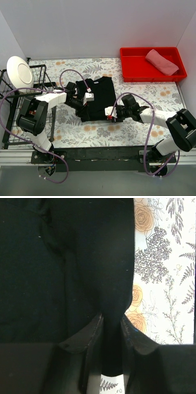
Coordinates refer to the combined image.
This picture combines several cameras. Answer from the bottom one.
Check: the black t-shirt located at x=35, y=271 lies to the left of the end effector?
yes
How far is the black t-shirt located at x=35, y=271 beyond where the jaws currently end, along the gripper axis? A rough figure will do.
about 4cm
